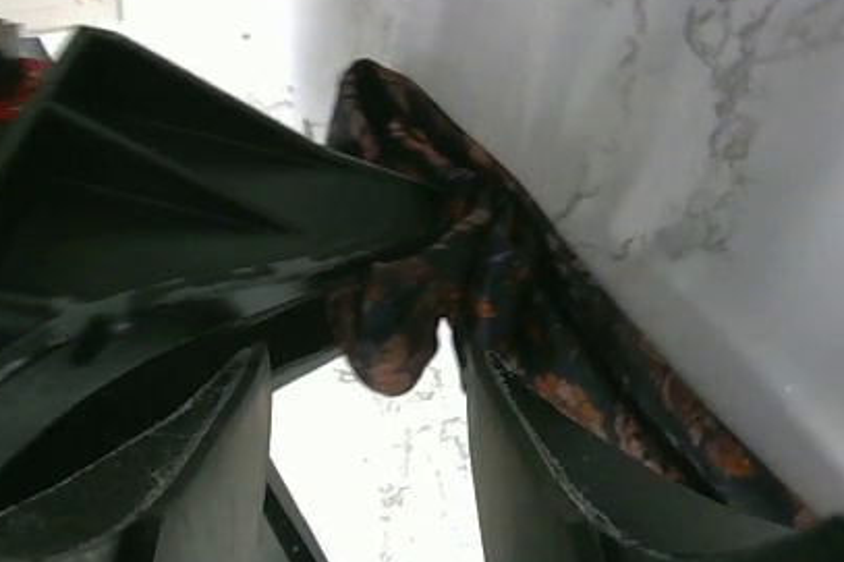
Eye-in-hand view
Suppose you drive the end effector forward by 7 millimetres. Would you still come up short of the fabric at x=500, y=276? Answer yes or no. Yes.
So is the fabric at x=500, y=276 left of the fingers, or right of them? right
